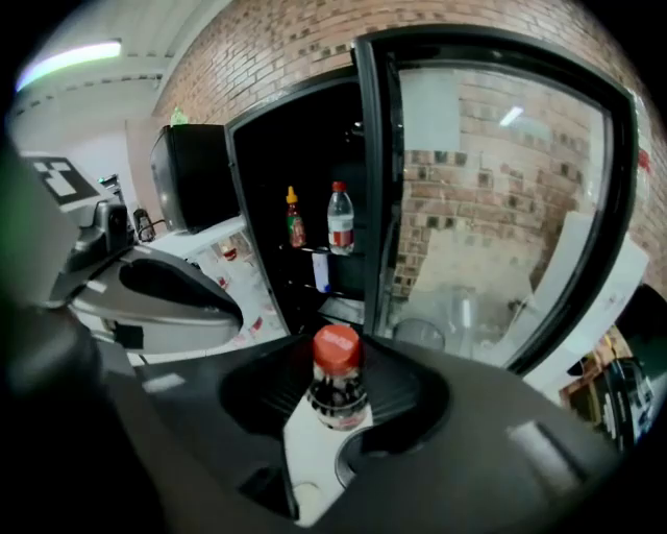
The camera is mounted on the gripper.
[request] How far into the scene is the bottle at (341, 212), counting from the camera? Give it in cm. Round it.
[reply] 36 cm
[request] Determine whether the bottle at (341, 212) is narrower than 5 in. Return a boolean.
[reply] true
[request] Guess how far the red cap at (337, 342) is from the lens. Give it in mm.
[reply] 91 mm
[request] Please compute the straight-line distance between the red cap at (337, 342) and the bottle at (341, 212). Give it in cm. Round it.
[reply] 32 cm
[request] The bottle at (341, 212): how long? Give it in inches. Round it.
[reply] 7 in
